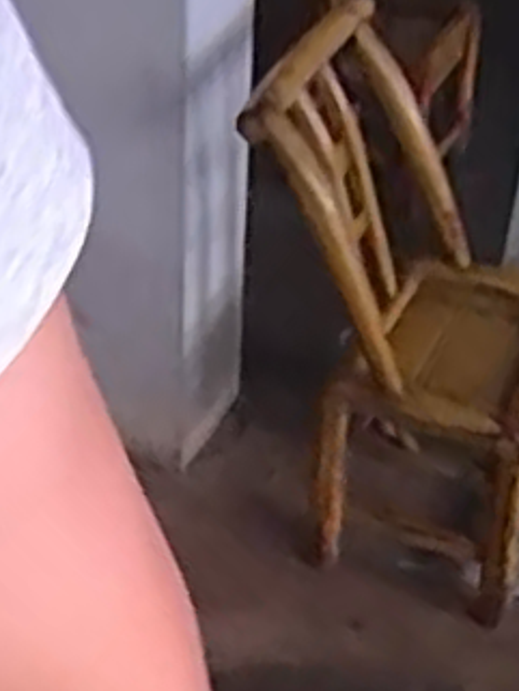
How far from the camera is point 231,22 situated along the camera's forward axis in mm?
1649

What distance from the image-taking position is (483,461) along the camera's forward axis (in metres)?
1.589

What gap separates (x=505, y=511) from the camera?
5.284ft

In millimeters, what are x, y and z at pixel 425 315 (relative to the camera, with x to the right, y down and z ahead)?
(228, -40, 1833)

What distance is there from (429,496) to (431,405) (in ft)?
0.385

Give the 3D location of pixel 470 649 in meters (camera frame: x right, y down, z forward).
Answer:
(0.278, 0.400, 1.721)

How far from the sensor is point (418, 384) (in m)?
1.746

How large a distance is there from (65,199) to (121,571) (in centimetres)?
9.8

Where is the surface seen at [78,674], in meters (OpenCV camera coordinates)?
(-0.043, 0.079, 0.317)

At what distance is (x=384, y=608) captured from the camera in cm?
178.7

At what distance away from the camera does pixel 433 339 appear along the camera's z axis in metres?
1.807

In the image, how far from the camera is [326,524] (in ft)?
5.978

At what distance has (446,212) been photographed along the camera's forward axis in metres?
1.815

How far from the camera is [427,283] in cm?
185.0
